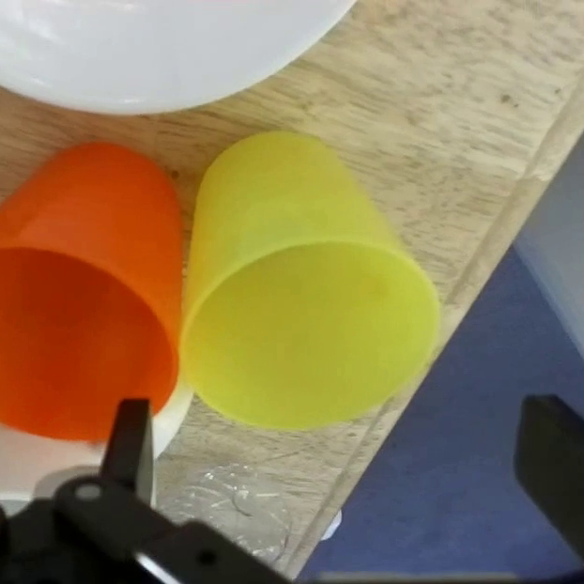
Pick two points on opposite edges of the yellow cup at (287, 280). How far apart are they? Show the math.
True size ≈ 6.6 cm
Endpoints: (189, 268), (437, 299)
Apparent size = √((437 - 189)² + (299 - 268)²) = 250 px
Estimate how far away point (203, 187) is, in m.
0.243
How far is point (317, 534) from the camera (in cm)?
44.2
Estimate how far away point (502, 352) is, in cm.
152.2
